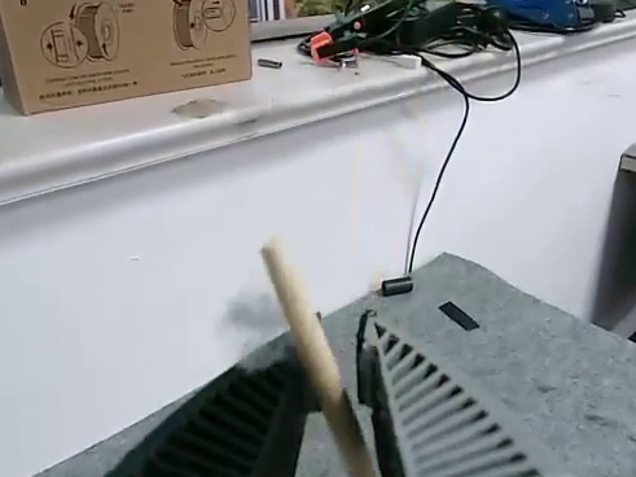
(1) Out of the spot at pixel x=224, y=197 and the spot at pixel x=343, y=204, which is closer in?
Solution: spot at pixel x=224, y=197
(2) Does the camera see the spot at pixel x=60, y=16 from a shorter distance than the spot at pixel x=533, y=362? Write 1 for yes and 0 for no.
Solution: 1
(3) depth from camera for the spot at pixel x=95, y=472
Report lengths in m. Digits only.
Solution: 0.480
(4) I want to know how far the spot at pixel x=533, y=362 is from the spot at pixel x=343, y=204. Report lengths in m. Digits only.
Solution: 0.248
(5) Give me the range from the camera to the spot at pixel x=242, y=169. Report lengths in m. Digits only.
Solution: 0.504
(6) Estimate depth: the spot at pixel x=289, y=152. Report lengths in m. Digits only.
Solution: 0.531
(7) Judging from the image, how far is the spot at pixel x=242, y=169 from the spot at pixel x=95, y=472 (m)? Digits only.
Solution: 0.272
